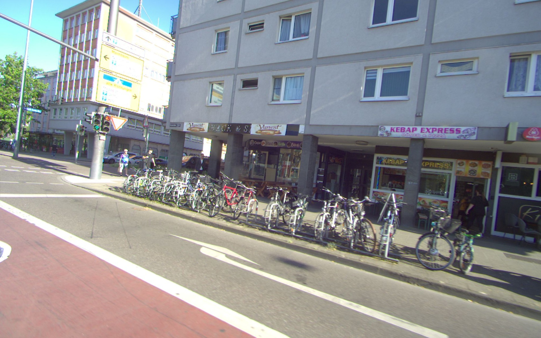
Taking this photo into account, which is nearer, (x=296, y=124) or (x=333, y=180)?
(x=296, y=124)

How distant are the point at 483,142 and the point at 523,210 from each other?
11.0 ft

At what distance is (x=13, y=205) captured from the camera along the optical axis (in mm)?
6614

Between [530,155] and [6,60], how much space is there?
194 ft

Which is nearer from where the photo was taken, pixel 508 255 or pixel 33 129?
pixel 508 255

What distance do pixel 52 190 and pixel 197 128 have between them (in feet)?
25.4

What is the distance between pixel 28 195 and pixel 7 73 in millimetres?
47541

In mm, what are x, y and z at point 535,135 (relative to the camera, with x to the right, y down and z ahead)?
(7681, -1142, 8093)

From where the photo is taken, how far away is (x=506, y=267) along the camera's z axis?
616 centimetres

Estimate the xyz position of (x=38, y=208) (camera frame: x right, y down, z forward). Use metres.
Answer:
(-5.61, 0.73, 6.69)

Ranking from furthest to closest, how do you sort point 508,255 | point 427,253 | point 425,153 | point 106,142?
1. point 106,142
2. point 425,153
3. point 508,255
4. point 427,253

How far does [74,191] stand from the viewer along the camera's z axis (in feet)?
32.4

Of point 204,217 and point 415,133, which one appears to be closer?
point 204,217

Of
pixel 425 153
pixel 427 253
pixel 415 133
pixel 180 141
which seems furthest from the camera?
pixel 180 141

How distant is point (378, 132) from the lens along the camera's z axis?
10579 millimetres

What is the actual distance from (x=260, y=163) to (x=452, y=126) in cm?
1027

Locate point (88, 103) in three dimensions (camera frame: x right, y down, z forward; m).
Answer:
(-26.59, -10.17, 40.41)

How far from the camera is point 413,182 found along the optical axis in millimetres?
9970

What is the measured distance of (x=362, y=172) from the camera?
20.1 m

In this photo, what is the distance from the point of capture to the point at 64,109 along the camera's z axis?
44.8m

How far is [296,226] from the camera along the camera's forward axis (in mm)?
7237

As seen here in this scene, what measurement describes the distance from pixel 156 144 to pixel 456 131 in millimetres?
49168

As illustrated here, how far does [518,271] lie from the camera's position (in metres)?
5.94
